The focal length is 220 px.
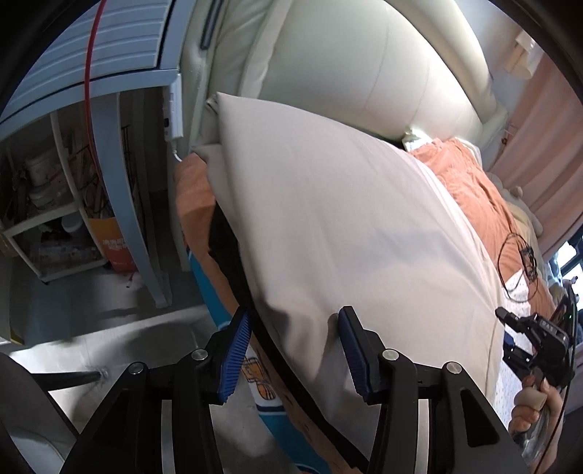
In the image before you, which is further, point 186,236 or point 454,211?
point 454,211

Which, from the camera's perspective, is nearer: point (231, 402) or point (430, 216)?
point (430, 216)

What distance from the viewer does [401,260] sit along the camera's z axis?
14.5 cm

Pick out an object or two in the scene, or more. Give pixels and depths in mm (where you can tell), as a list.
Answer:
- cream padded headboard (364, 66)
- large pale grey garment (346, 226): 134 mm
- black garment (233, 255)
- black cable (517, 263)

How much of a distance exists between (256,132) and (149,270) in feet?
1.18

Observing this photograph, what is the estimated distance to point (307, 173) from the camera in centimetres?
14.0

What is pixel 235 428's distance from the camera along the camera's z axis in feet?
1.39

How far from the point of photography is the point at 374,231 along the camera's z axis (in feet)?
0.47

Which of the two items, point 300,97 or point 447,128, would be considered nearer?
point 300,97

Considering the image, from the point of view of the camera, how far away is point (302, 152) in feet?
0.49

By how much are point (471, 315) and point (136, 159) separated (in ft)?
2.44

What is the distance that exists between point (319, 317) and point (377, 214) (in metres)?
0.09

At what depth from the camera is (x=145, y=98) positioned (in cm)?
32.8

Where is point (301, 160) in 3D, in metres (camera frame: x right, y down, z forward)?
(0.007, -0.063, 0.144)

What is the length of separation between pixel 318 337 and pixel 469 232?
0.941ft

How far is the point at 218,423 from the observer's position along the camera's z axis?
420 millimetres

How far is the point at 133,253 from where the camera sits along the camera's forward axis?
305 mm

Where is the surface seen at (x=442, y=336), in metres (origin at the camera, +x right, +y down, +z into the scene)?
(0.110, 0.060, 0.127)
